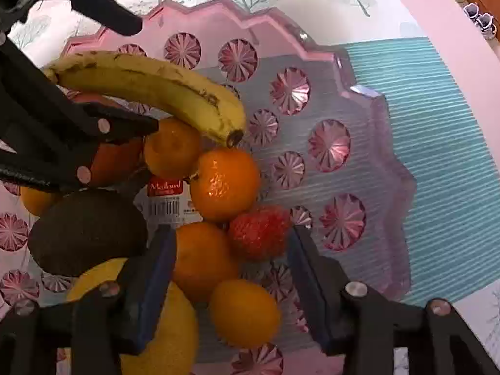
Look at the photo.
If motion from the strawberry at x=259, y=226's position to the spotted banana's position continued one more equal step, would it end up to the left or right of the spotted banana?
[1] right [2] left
2
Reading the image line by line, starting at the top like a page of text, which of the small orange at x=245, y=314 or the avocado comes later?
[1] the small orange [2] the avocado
1
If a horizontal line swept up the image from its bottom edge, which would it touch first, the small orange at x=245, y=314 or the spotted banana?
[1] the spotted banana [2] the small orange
2
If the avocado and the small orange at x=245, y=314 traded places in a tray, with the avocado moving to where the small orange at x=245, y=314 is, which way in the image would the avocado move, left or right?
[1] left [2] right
2
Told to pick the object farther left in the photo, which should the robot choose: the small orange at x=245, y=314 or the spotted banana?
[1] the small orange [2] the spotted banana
2
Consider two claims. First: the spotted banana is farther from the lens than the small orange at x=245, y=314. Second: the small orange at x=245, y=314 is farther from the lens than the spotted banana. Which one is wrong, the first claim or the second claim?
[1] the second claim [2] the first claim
1
